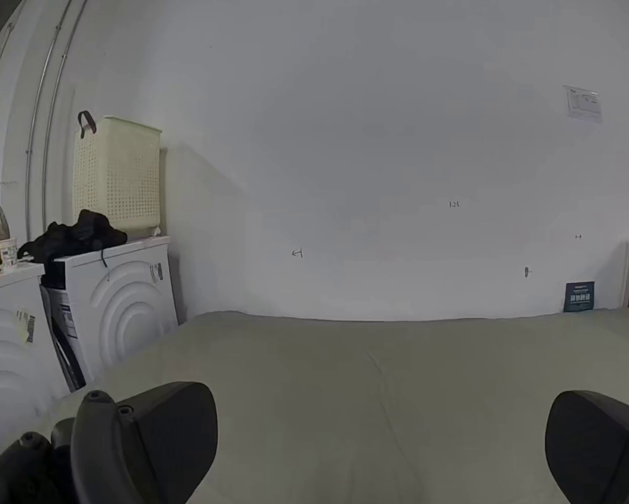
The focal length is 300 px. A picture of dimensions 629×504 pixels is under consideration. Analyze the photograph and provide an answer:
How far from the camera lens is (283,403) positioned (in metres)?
0.632

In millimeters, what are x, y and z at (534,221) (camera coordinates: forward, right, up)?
(973, 893, 129)

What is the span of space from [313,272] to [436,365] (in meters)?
0.650

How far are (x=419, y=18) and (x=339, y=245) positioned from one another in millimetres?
1072

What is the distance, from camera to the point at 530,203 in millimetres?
968

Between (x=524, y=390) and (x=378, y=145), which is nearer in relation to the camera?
(x=524, y=390)

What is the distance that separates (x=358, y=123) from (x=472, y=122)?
470 mm

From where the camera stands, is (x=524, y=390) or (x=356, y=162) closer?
(x=524, y=390)

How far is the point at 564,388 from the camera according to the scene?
48.0cm

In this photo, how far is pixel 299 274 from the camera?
1.258m

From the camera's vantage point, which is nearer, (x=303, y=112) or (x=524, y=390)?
(x=524, y=390)

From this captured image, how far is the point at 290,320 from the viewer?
48.25 inches

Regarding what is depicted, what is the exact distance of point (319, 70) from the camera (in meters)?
1.122

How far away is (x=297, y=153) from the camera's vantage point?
3.906 feet

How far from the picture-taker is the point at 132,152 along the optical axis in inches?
43.00

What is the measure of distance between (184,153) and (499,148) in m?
1.427

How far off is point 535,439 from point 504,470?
0.108 meters

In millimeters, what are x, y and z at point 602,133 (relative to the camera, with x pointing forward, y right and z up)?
(812, 1267, 564)

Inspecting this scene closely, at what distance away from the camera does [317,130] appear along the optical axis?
1.157 m

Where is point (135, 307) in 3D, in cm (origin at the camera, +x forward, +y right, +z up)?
(104.5, -72.0, -21.2)

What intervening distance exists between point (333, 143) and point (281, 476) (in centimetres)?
110.7
